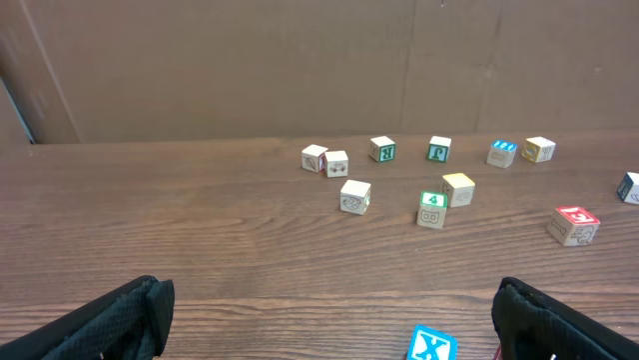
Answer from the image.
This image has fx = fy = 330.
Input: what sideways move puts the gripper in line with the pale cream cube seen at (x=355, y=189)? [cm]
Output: Close to 4.3 cm to the right.
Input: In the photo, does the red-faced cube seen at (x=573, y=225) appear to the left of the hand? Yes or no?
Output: No.
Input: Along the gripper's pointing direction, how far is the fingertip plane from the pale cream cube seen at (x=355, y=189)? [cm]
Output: 28.1 cm.
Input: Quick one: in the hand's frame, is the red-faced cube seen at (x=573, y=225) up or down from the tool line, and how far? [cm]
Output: It's 11.6 cm down in the gripper's frame.
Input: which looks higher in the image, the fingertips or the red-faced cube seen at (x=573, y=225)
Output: The red-faced cube seen at (x=573, y=225) is higher in the image.
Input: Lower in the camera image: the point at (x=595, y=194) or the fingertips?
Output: In the camera image, the fingertips appear lower than the point at (x=595, y=194).
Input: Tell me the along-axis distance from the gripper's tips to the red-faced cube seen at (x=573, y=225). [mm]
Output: Estimated 209 mm.
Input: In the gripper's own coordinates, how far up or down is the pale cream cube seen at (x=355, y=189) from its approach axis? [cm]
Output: Move the gripper 11.1 cm down.
